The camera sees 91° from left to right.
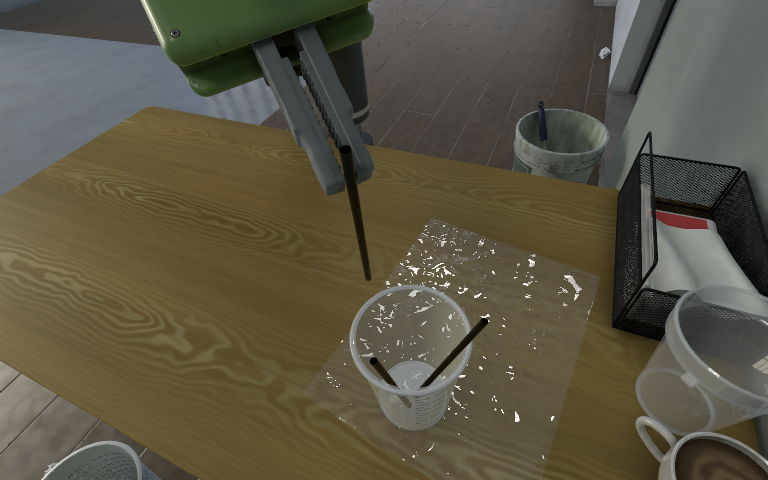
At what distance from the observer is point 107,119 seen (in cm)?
260.0

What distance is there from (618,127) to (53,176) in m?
2.379

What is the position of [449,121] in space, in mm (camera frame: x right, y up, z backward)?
(386, 698, -2242)

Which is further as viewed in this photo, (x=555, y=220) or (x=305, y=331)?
(x=555, y=220)

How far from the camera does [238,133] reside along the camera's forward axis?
847mm

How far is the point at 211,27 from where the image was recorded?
0.576 feet

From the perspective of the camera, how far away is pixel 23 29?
4297 millimetres

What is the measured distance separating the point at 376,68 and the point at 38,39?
12.597 ft

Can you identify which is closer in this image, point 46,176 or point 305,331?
point 305,331

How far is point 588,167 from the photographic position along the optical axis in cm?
134.8

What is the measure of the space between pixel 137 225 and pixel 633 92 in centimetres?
265.7

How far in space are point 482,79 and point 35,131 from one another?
3.034m

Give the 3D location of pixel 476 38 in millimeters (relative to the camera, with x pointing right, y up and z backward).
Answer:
(751, 1636, -3090)

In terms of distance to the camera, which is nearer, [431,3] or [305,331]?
[305,331]

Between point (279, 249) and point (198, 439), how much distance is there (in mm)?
274

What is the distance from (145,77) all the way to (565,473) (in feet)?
12.268

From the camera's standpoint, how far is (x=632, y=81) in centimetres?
226.2

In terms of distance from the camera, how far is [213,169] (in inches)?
29.80

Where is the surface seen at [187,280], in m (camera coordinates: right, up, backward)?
(-0.291, -0.060, -0.563)

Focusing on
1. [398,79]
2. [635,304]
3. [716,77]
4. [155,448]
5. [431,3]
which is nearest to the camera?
[155,448]

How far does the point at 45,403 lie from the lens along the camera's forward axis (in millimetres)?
1237

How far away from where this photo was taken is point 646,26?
2059 millimetres

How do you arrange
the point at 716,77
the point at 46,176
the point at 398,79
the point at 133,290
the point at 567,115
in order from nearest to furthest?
the point at 133,290
the point at 716,77
the point at 46,176
the point at 567,115
the point at 398,79
